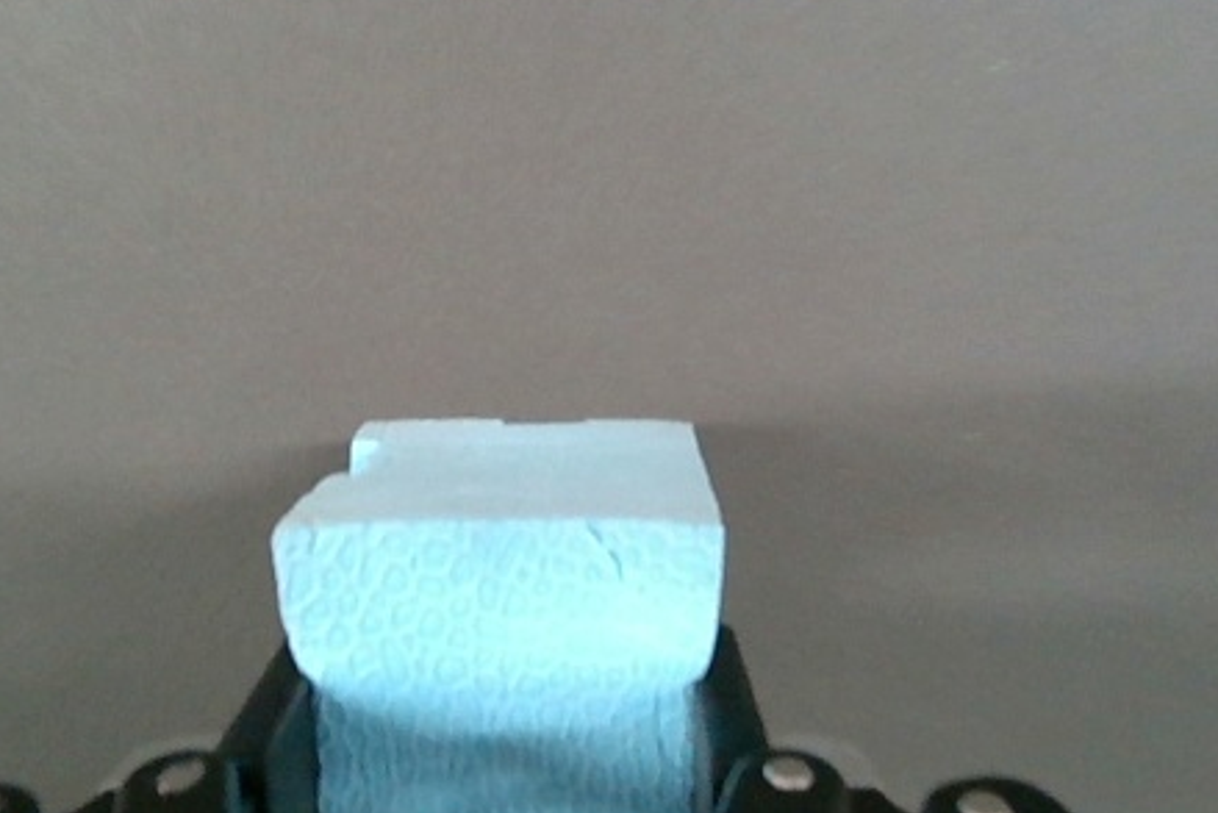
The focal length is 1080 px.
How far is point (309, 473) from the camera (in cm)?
24.2
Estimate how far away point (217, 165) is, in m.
0.233
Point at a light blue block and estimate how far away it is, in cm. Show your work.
Position in the image: (500, 592)
Endpoints: (317, 688), (689, 688)
Span in the image = 689 - 317 = 372 px
Actual span ≈ 4.8 cm
Depth = focal length × actual span / span in the image = 1080 × 4.8 / 372 = 13.9 cm
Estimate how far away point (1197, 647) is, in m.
0.253
